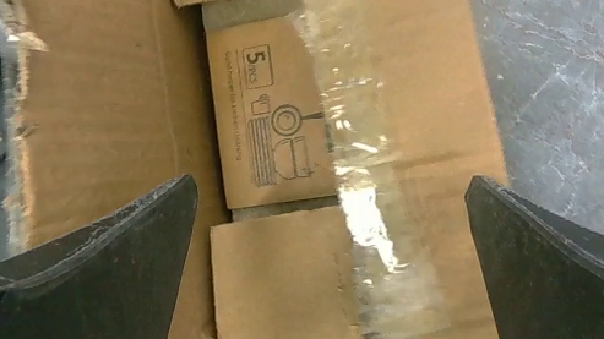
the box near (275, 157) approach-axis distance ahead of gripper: 3.1 cm.
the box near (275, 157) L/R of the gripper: Left.
